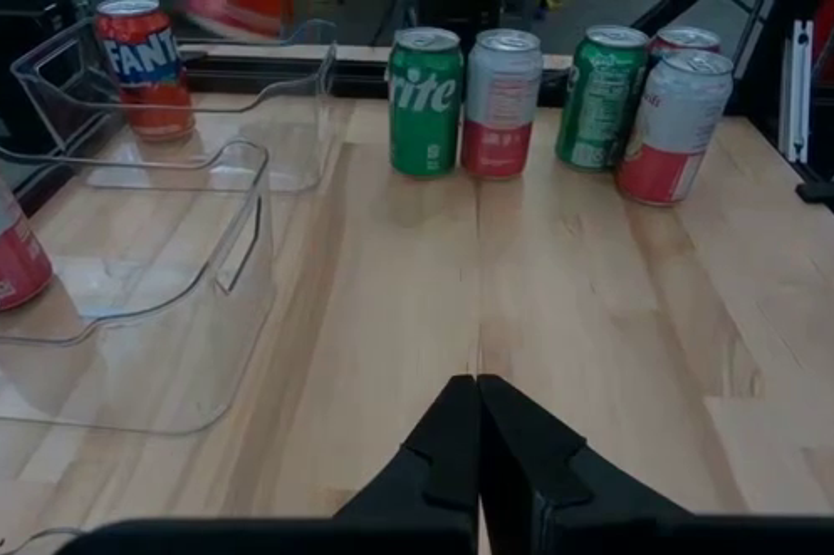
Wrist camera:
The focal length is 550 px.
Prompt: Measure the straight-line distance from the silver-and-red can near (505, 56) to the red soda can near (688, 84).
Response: 147mm

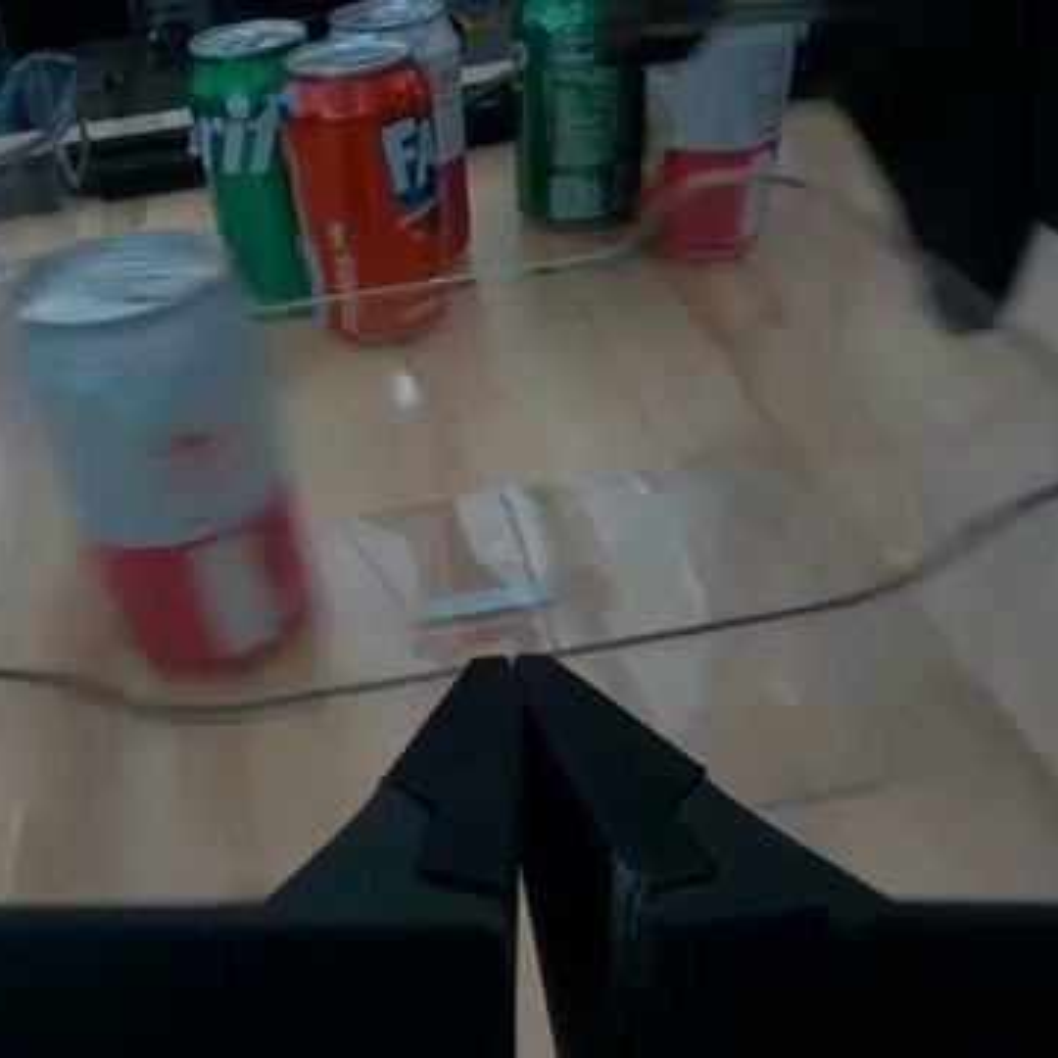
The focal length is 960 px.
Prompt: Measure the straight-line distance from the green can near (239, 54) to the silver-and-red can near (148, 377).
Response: 245mm

